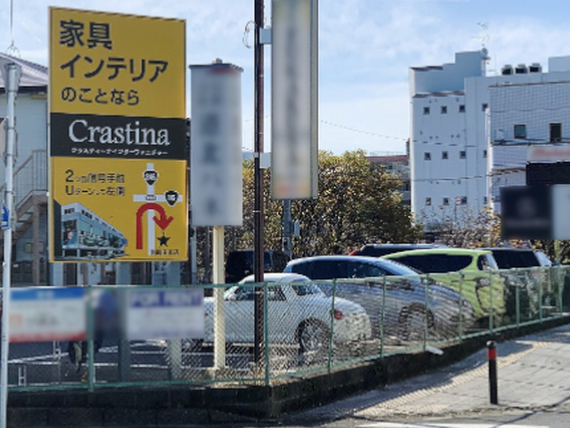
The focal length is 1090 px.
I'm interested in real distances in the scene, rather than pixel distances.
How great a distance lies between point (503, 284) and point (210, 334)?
9.68 meters

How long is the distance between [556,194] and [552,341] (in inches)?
119

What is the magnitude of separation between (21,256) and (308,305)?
21.3m

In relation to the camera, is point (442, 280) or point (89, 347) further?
point (442, 280)

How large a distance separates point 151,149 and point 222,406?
13.1 feet

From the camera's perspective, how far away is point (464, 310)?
20.9 meters

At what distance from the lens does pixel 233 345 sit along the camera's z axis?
14876 millimetres

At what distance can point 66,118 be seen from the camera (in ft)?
49.9

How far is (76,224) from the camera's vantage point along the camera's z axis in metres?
15.2

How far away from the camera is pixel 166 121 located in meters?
15.9

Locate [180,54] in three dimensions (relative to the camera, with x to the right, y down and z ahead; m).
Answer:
(-1.52, -2.33, 15.93)

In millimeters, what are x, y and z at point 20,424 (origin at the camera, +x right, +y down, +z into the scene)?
(-3321, 2646, 13799)

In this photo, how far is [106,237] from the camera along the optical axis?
1538 cm

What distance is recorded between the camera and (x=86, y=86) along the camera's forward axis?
15.3m

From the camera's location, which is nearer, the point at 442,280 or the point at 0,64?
the point at 0,64

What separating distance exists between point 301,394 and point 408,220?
99.0 ft

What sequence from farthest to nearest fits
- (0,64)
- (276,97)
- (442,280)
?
(442,280), (276,97), (0,64)

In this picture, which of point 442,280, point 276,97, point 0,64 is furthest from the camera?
point 442,280

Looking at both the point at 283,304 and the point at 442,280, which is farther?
the point at 442,280

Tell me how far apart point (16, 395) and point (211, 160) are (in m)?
4.27

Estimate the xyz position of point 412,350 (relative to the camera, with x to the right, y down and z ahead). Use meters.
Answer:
(2.12, 2.26, 18.13)

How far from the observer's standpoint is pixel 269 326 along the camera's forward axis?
14686 millimetres

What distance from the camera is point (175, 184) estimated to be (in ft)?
52.0
